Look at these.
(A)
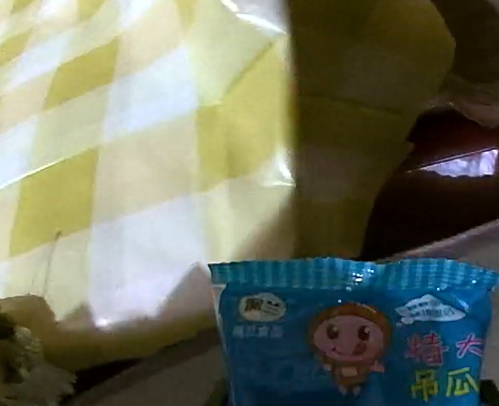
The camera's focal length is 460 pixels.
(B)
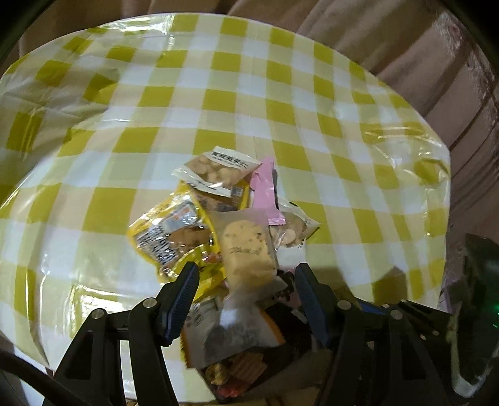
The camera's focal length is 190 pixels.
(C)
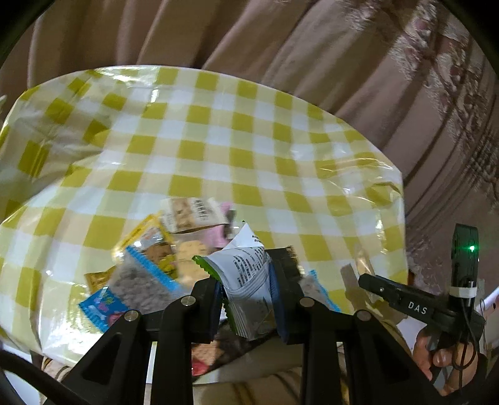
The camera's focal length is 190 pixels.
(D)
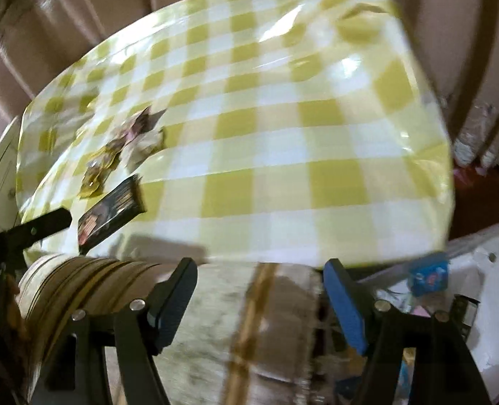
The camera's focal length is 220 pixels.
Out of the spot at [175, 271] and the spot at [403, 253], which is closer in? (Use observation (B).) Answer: The spot at [175, 271].
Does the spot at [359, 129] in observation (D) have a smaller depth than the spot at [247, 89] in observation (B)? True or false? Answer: True.
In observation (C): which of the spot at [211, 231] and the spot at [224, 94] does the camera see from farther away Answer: The spot at [224, 94].
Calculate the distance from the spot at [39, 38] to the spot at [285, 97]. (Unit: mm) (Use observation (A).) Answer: About 287 mm.
